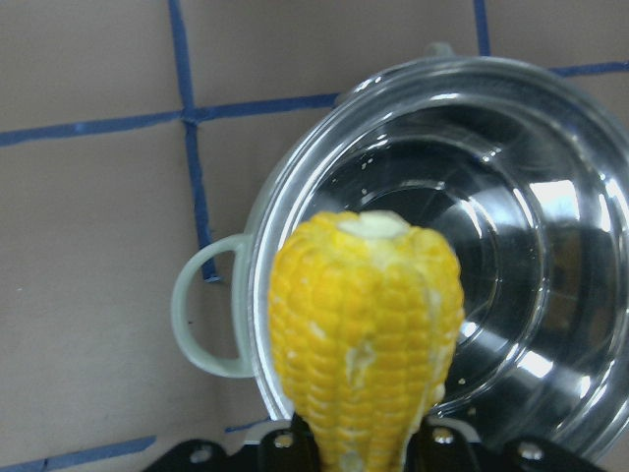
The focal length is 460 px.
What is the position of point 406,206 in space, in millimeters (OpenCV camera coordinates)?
(63, -22, 323)

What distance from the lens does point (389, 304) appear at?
11.8cm

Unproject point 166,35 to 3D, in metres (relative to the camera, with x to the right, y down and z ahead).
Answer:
(-0.104, -0.140, 0.316)

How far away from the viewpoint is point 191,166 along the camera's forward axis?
32.0 centimetres

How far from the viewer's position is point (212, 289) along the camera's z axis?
0.326 meters

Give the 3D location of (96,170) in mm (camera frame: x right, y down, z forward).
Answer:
(-151, -46, 312)

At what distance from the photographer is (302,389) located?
12.9 centimetres

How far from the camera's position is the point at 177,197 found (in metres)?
0.320

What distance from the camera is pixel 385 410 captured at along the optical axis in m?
0.127

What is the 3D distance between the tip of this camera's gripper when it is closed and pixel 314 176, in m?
0.100

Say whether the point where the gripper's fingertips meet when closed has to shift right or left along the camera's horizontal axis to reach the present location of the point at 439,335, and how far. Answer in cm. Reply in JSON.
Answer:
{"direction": "right", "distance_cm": 2.1}

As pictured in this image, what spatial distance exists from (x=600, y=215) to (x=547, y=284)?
6.1cm

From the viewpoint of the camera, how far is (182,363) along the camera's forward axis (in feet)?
1.064

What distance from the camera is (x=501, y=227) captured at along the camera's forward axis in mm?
327

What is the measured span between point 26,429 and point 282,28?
33.2cm

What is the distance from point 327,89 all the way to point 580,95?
164 millimetres

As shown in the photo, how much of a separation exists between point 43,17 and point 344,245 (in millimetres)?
302

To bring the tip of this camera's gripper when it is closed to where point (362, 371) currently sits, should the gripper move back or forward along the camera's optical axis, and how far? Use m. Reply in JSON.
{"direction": "back", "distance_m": 0.038}

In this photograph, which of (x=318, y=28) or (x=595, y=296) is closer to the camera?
(x=595, y=296)

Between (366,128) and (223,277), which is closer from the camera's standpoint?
(366,128)

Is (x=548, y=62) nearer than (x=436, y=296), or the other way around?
(x=436, y=296)

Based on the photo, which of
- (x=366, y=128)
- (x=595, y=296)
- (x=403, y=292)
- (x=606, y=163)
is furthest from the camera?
(x=595, y=296)

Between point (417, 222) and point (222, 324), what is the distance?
15.8 centimetres

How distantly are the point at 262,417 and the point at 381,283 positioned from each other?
9.79 inches

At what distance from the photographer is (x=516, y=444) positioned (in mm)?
113

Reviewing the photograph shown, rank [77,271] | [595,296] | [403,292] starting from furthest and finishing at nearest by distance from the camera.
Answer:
[77,271] > [595,296] > [403,292]

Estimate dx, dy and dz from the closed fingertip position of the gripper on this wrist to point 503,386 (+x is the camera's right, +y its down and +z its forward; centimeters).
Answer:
(11.7, 4.6, 15.6)
